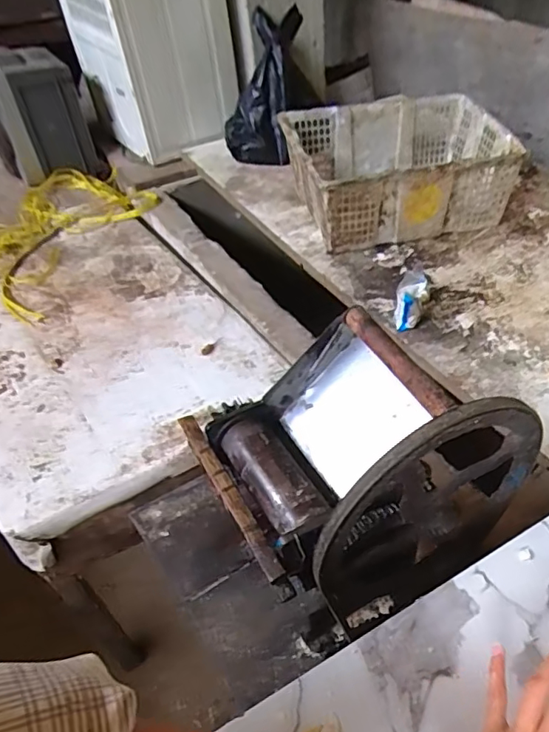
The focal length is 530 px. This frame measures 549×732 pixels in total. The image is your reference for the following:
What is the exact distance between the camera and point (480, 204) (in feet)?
4.09

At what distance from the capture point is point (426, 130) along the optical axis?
1.47 m

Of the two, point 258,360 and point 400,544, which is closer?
point 400,544

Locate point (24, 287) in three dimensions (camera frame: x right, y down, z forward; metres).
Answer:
(-0.513, -0.138, 1.297)

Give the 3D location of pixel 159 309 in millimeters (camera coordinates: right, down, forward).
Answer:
(-225, -96, 1213)

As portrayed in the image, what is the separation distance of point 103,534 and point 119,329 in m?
0.43

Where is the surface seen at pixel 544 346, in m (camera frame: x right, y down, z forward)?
(0.512, -0.032, 0.968)

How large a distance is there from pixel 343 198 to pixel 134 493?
2.330 feet

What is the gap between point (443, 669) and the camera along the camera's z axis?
36.7 cm

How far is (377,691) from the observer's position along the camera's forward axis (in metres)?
0.36

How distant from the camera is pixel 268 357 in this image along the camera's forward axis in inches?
41.81

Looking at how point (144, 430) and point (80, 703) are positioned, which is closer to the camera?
point (80, 703)

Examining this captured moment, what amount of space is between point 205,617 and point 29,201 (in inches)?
47.95

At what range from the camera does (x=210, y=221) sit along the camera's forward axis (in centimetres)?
163.3

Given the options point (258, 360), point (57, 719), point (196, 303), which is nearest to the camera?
point (57, 719)

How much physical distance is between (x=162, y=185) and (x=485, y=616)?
4.798ft

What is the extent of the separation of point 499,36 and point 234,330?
1.12 m

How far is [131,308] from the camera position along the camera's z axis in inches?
48.13

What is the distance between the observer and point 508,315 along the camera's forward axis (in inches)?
41.51

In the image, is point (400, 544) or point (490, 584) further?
point (400, 544)

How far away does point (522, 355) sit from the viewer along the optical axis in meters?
0.96

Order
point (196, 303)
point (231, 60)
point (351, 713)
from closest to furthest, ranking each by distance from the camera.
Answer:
point (351, 713) < point (196, 303) < point (231, 60)

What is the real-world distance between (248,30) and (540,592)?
1.70 metres
